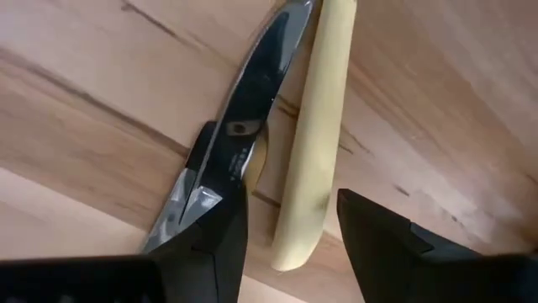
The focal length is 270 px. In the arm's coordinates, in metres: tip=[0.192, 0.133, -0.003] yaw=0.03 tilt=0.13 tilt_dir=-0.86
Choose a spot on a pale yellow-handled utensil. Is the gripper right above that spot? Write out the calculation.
Pale yellow-handled utensil: pixel (313, 144)
Spot straight below the gripper: (300, 197)
Gap right in the image ≈ 0.004 m
Gap up in the image ≈ 0.022 m
Image right, in the arm's axes = (cos(yaw), sin(yaw)) = (cos(0.03), sin(0.03)) = (1.000, 0.030)
Image up, in the arm's axes = (-sin(yaw), cos(yaw)) = (-0.030, 1.000)
Move = gap right × image right + gap up × image up = 0.004 × (1.000, 0.030) + 0.022 × (-0.030, 1.000) = (0.003, 0.022) m
Goal = tip + move = (0.192, 0.133) + (0.003, 0.022) = (0.195, 0.155) m
Length of the move = √(0.003² + 0.022²) = 0.022 m
Lined up (within 0.02 m)? 0.022 ≥ 0.02, so no
